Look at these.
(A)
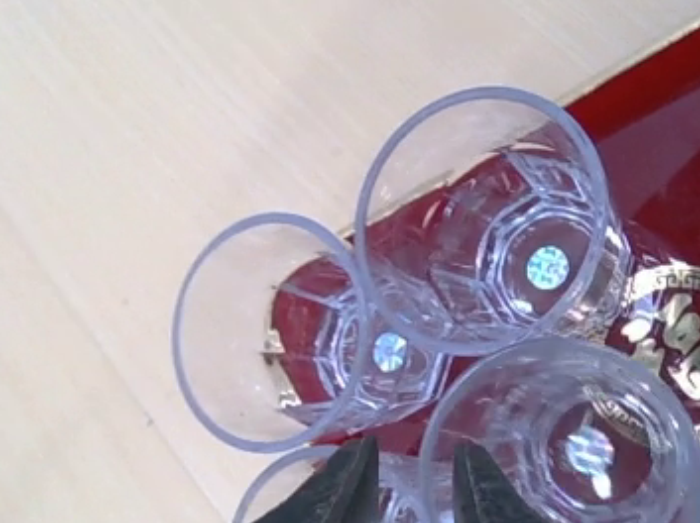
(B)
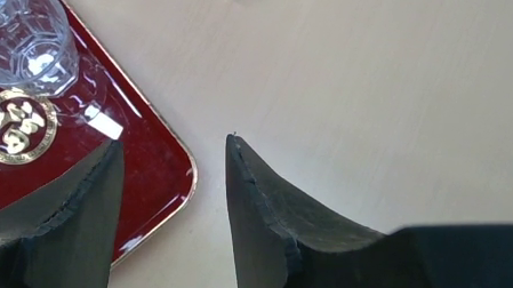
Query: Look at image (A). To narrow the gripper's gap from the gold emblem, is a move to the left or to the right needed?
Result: right
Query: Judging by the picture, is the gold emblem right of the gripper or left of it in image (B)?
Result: left
